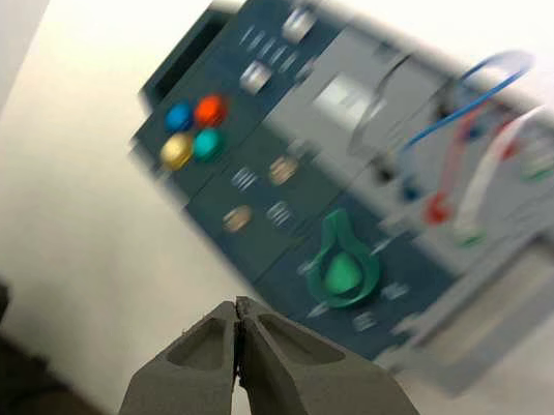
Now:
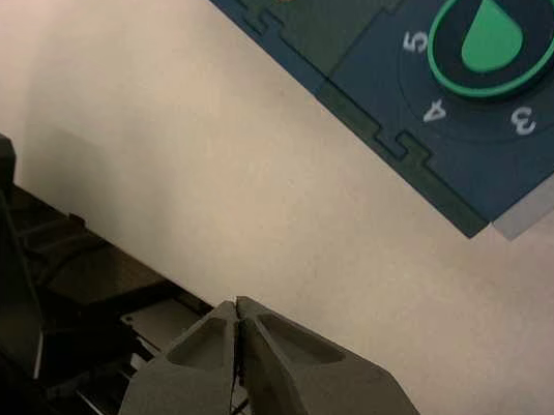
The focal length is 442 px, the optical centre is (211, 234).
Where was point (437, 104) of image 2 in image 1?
[317, 306]
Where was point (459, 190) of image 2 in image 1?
hidden
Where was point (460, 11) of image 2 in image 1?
[325, 259]
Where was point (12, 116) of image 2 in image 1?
[0, 266]
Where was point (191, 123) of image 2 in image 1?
[156, 294]
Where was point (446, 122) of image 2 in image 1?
[322, 318]
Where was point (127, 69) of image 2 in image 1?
[112, 247]
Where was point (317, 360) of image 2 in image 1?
on the gripper
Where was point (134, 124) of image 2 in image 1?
[109, 288]
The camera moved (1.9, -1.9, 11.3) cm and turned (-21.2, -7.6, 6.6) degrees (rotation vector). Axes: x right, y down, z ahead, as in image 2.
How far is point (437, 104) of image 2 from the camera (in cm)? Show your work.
In image 1: (317, 306)
Lens distortion: small
Without the rotation = (317, 306) rotated by (21.2, 7.6, -6.6) degrees = (382, 123)
Shift in x = 382 − 437 = -55 px
Pixels from centre = 382 − 211 = 171 px
Depth = (focal length × move right − pixels from centre × move ahead) / shift = (442 × 1.9 − 171 × 11.3) / (-55) = (839.8 − 1932.3) / (-55) = -1092.5 / (-55) = 19.9 cm
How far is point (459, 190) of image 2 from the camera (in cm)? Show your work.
In image 1: hidden, so can't triangulate
Estimated depth ≈ 18.9 cm
